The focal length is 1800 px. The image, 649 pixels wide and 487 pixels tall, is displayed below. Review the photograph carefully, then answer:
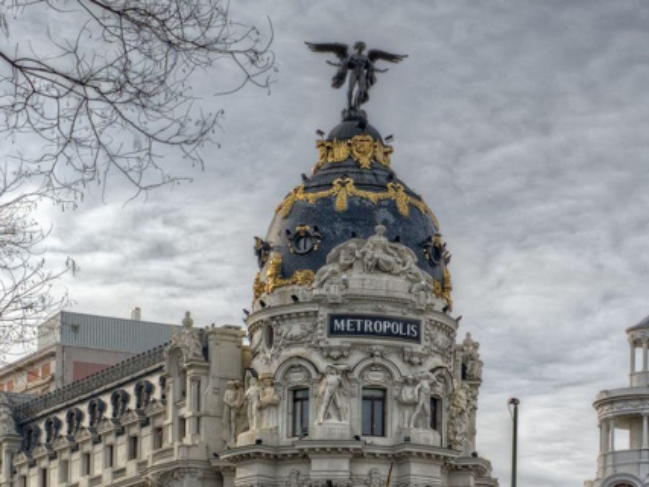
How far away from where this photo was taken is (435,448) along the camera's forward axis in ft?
246

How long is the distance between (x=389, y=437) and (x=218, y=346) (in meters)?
9.62

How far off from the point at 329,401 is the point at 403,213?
30.9ft

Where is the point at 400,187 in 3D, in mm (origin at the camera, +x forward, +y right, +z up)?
(79523, 3368, 2459)

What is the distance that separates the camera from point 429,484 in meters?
75.2

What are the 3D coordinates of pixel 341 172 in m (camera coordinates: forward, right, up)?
(79.37, 0.74, 3.12)

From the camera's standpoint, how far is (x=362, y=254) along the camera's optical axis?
2969 inches

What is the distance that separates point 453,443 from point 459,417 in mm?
1299

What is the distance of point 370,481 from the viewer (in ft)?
244

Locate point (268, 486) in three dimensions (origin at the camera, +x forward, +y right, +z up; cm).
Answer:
(7554, -236, -1020)

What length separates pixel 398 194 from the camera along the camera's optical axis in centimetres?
7902

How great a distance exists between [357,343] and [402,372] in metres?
2.31

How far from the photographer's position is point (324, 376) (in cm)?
7482

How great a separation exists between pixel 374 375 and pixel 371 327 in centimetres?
200

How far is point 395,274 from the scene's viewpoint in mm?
75653

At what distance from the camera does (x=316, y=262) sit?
253ft

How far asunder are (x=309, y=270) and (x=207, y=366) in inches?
265

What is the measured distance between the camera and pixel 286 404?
76155 millimetres
